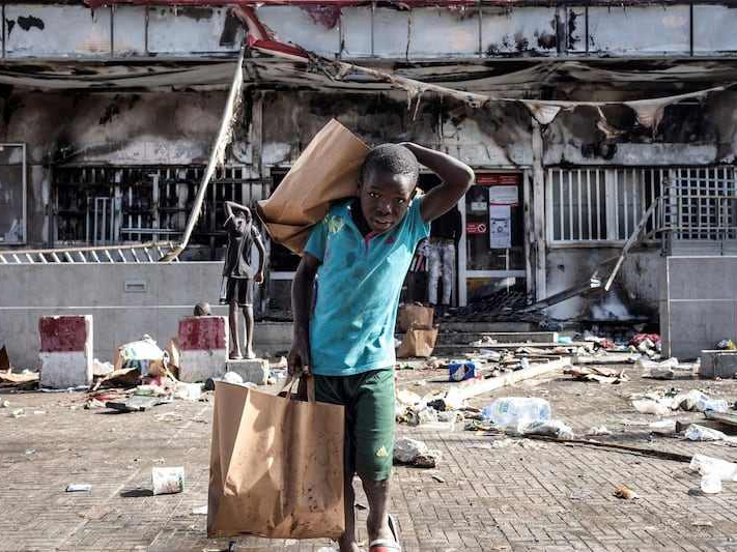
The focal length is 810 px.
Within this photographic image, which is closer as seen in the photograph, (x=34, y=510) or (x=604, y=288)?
(x=34, y=510)

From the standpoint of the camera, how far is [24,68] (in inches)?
541

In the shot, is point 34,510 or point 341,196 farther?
point 34,510

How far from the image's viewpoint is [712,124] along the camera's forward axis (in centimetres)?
1481

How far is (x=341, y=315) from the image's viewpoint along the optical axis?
2.85 metres

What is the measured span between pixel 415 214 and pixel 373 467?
36.9 inches

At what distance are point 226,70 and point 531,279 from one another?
259 inches

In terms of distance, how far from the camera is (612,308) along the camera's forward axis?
14.5 metres

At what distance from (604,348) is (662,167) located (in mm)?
4331

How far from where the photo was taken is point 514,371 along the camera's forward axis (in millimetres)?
9054

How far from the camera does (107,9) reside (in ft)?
43.0

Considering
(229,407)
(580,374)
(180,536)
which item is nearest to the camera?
(229,407)

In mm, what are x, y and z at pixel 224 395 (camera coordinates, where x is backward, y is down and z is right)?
(-2769, 410, -496)

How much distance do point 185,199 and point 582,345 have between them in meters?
7.43

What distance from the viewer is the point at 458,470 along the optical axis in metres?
4.49

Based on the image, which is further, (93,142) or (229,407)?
(93,142)

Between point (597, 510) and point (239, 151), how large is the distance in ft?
39.1

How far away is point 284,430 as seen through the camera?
8.96 feet

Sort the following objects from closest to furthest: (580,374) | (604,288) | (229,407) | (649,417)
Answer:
1. (229,407)
2. (649,417)
3. (580,374)
4. (604,288)

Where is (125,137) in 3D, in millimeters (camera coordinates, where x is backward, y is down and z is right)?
(-14613, -2525, -4410)

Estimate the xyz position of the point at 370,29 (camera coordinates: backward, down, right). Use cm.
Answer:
(-1328, -406, 3)

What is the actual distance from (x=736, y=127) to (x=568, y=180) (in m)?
3.21

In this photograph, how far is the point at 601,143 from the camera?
14699 mm
